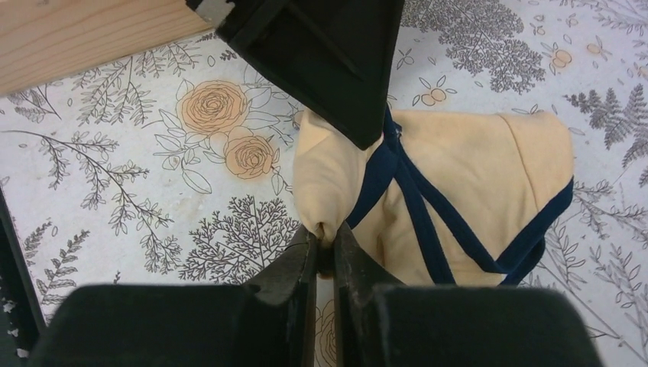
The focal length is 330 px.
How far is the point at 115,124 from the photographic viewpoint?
0.185 meters

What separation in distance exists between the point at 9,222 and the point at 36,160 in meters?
0.035

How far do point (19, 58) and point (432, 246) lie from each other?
0.780ft

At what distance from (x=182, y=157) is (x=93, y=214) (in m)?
0.050

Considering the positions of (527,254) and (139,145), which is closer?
(527,254)

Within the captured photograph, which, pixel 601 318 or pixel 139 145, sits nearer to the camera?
pixel 601 318

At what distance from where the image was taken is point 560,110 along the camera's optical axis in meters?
0.198

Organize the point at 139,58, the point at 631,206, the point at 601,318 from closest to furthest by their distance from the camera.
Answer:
the point at 601,318, the point at 631,206, the point at 139,58

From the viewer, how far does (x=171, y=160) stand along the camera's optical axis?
0.177 meters

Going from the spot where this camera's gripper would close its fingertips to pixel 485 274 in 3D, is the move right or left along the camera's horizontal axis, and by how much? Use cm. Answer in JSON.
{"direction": "right", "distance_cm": 7.5}

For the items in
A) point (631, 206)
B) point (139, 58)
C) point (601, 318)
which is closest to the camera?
point (601, 318)

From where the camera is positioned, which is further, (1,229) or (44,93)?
(44,93)

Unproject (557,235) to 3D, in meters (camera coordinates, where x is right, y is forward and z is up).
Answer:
(0.116, 0.165, -0.024)

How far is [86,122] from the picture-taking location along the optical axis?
18.5 centimetres

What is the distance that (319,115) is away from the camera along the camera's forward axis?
0.455ft

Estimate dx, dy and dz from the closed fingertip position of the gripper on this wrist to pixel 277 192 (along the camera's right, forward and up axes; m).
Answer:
(-0.025, 0.021, 0.016)

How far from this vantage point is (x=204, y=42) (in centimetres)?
21.3

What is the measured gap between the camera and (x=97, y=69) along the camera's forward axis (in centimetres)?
20.1

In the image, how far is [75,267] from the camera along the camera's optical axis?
0.499 ft

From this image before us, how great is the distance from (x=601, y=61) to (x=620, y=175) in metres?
0.086

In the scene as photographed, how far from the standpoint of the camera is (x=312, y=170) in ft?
0.463

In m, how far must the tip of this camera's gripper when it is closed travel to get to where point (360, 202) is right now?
0.022

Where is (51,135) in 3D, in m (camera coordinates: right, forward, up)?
(-0.153, 0.181, 0.029)

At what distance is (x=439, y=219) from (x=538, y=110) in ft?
0.333

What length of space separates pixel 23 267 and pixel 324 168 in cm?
14.7

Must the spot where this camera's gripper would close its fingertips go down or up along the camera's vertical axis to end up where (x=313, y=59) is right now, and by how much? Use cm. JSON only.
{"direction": "up", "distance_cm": 6.6}

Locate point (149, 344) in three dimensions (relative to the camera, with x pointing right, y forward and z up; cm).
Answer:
(-1.7, 3.1, -1.5)
